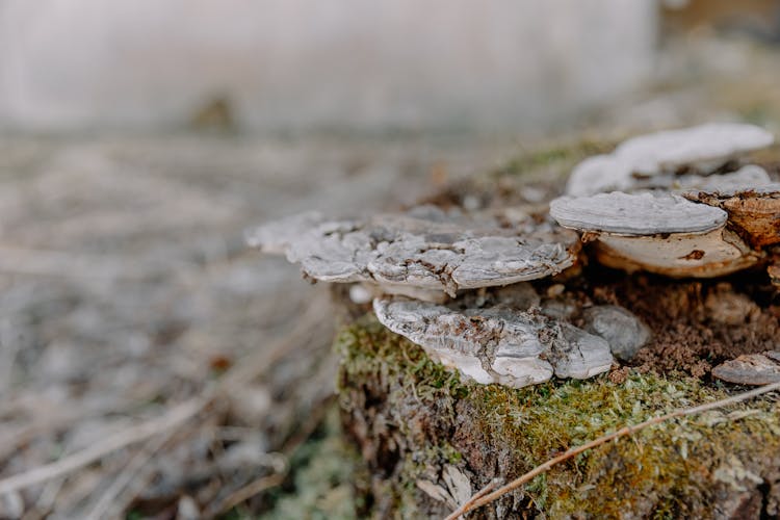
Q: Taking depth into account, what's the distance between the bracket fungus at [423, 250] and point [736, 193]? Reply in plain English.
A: The 3D distance between the bracket fungus at [423, 250] and point [736, 193] comes to 13.3 centimeters.
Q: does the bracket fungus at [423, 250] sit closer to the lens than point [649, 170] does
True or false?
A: True
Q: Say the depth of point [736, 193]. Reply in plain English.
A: The image puts point [736, 193] at a depth of 30.6 centimeters.
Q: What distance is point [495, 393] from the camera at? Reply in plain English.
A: The camera is separated from point [495, 393] by 33.1 centimeters.
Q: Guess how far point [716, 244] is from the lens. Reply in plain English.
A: The z-distance from the camera to point [716, 244] is 31.4 centimeters.
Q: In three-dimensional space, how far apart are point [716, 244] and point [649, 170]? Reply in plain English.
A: The direct distance between point [716, 244] and point [649, 170] works out to 9.8 centimeters.
